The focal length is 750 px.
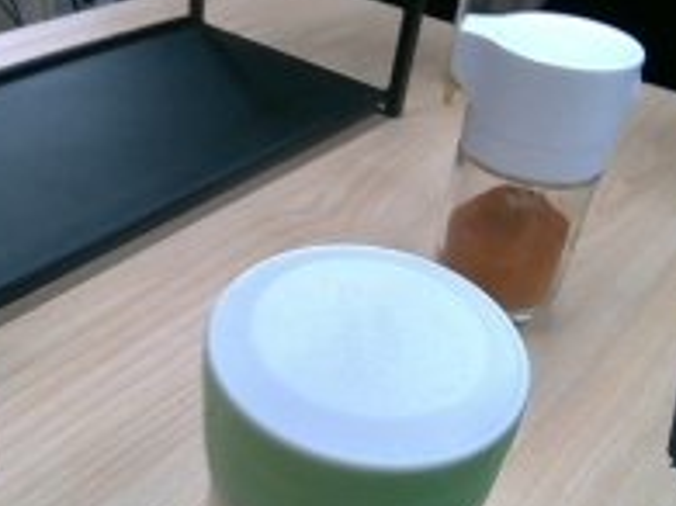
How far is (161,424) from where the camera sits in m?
0.313

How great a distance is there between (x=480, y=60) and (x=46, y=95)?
34.0 cm

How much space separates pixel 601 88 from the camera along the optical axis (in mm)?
338

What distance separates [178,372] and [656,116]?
48.1 cm

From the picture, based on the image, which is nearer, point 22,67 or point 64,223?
point 64,223

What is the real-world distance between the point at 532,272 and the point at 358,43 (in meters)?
0.402

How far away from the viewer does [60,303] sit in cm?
36.8

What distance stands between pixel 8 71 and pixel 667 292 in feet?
1.551

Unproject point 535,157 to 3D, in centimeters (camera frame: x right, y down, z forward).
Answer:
(8.8, -4.3, 35.6)

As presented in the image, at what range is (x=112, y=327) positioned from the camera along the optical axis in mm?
359

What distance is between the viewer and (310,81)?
61.7 centimetres

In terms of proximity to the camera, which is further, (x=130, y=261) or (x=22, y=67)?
(x=22, y=67)

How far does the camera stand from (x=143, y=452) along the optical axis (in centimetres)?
29.9

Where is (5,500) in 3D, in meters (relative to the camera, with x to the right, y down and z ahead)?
(-0.127, 0.095, 0.270)

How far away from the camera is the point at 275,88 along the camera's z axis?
59.7 cm

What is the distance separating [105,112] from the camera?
0.531m

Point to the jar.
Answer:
(355, 452)
